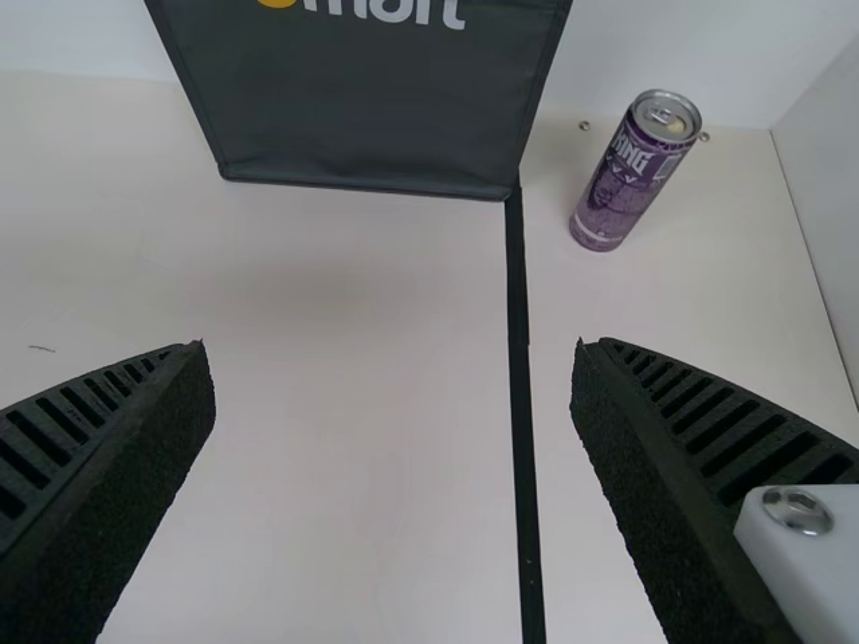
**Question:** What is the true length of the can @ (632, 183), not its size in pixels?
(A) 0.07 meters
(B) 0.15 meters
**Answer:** B

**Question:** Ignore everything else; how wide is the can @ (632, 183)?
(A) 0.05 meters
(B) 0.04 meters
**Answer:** A

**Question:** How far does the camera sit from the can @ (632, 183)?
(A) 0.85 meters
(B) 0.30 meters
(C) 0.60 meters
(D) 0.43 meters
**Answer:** D

